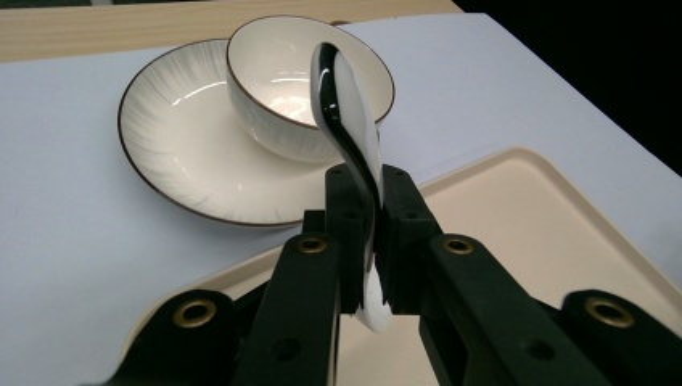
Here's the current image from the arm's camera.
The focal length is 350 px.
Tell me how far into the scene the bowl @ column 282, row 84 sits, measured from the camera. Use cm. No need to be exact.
~28 cm.
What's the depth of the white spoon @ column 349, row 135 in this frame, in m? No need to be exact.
~0.08 m.
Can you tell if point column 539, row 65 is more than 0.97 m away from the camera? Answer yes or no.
No.
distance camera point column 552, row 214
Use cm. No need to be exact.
~32 cm.
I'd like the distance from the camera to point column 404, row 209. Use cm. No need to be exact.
~9 cm.
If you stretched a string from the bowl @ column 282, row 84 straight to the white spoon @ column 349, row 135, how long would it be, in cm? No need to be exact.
~21 cm.
